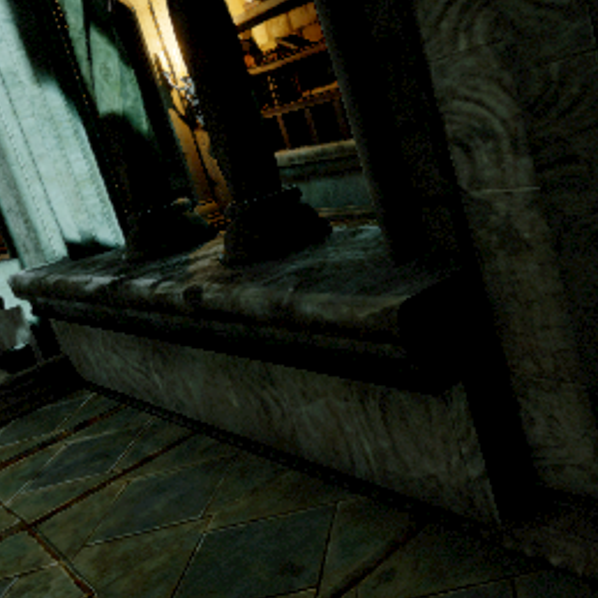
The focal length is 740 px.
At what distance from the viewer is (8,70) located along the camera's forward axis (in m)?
4.25

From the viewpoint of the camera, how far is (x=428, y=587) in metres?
2.01

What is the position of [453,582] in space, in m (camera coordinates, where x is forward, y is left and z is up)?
(1.99, -0.42, -0.75)

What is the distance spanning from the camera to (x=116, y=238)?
4547 mm

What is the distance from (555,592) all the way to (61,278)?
2910 millimetres

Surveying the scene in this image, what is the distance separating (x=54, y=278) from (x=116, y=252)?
37cm

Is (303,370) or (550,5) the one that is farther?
(303,370)

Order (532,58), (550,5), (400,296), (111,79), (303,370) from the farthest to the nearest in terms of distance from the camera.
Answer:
(111,79) → (303,370) → (400,296) → (532,58) → (550,5)

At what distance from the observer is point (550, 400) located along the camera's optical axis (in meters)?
1.79

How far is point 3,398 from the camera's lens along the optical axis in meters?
4.71

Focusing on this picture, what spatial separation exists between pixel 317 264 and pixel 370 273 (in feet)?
1.21

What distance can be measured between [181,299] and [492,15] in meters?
1.62

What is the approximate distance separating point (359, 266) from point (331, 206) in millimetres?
6279

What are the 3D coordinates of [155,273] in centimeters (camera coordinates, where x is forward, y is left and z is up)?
(324, 55, 12)

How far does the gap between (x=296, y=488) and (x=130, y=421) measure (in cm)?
153

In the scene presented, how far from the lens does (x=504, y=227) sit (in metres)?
1.69

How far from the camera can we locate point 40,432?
4.26 m

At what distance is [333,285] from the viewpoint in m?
2.12

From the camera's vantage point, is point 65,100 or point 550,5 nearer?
point 550,5

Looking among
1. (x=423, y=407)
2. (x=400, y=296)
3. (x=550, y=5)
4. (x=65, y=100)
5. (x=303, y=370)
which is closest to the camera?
(x=550, y=5)

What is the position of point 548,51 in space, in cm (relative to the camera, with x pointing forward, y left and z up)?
(140, -51, 50)

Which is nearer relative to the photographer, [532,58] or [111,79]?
[532,58]

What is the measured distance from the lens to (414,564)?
2.12 meters
